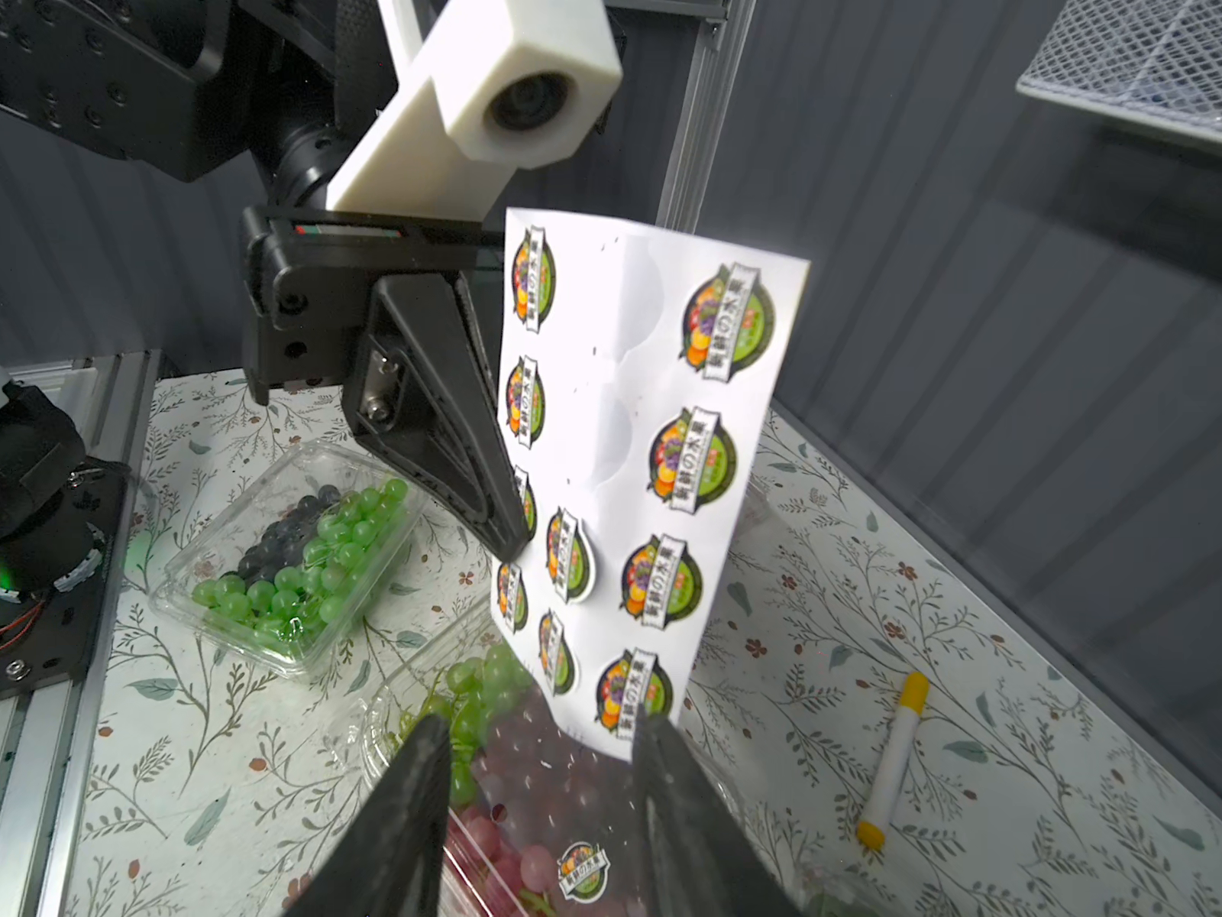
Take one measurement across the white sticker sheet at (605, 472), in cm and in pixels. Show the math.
True size ~ 11.5 cm
Endpoints: (551, 714), (661, 227)
Size in pixels = sqrt((661 - 551)**2 + (714 - 227)**2) = 499 px
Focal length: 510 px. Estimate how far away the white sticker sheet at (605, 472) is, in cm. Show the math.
Distance from the camera = focal length * true size / size in pixels = 510 * 11.5 / 499 = 11.8 cm
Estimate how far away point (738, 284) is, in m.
0.096
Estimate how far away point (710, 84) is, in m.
0.688
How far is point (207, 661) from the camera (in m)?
0.378
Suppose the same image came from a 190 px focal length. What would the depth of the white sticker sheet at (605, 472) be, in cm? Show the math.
Distance from the camera = focal length * true size / size in pixels = 190 * 11.5 / 499 = 4.4 cm
